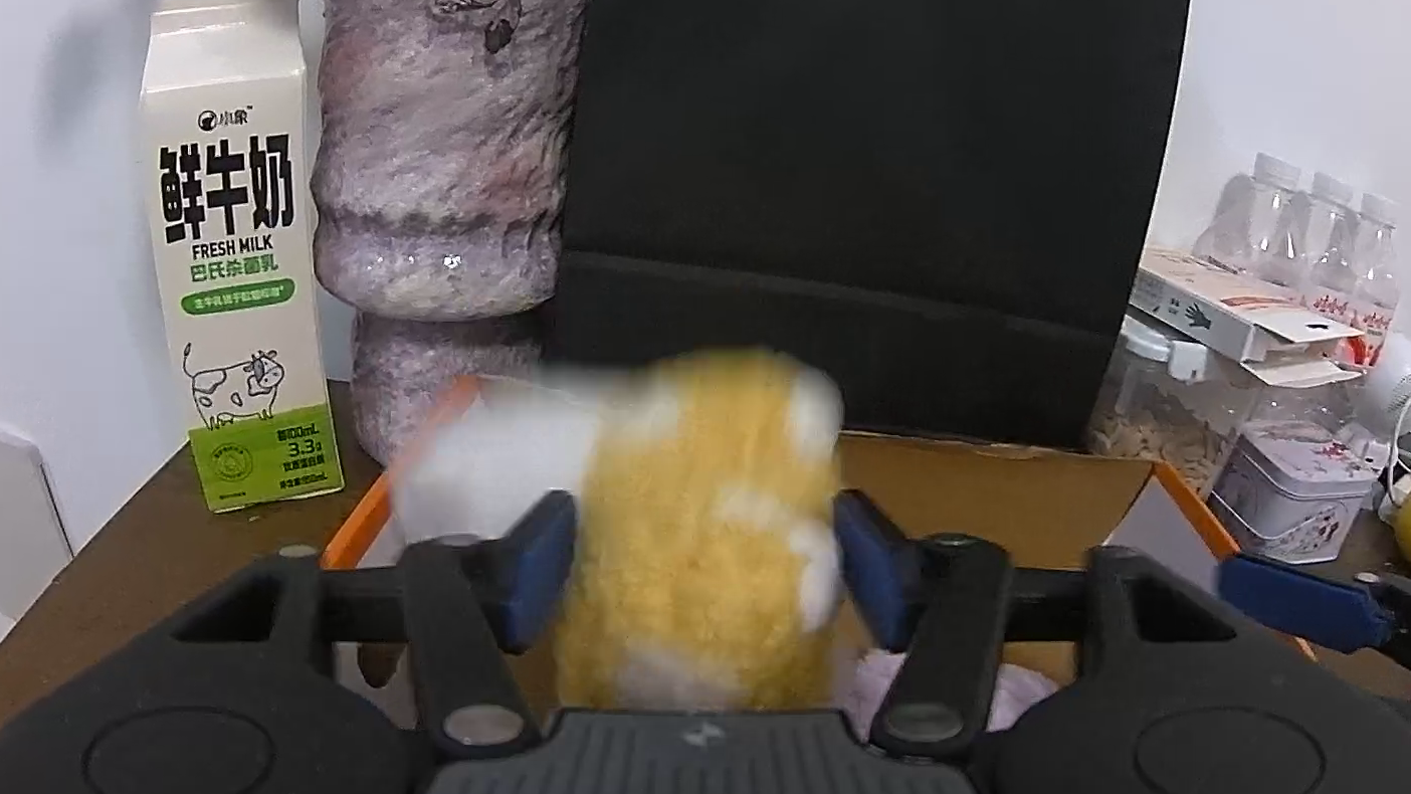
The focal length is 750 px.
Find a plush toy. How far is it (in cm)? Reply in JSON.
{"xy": [700, 597], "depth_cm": 11.2}
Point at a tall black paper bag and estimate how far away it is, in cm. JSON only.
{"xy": [879, 75], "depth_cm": 28.4}
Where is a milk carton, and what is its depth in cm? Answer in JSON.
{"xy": [220, 93], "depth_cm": 24.0}
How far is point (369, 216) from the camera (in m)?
0.286
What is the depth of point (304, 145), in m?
0.270
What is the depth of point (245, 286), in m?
0.272
